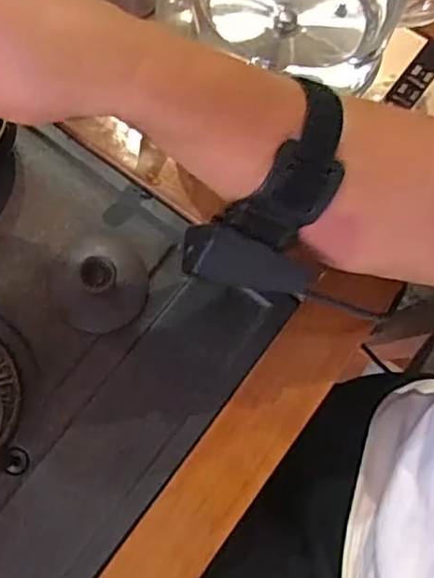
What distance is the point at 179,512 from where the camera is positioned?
14.49 inches

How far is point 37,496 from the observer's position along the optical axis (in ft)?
1.193

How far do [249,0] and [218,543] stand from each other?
367mm

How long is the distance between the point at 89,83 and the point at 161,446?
0.747ft

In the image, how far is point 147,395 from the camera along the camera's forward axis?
392 mm

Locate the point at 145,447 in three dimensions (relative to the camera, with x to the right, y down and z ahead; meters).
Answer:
(-0.048, 0.099, 0.380)

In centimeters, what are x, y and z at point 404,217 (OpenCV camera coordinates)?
(9.3, -3.8, 33.4)

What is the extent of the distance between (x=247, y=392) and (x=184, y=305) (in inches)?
2.82

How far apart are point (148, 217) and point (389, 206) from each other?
0.548 ft

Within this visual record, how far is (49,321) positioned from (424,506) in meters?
0.261

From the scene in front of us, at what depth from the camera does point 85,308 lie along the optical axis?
0.402 m

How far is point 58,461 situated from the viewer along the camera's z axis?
1.207 feet

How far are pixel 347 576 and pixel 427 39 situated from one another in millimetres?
398

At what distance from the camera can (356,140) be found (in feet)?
1.064

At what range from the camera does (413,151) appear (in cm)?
33.6

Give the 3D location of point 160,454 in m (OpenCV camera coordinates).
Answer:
(-0.039, 0.103, 0.380)

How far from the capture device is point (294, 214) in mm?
319

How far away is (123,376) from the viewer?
0.394 meters
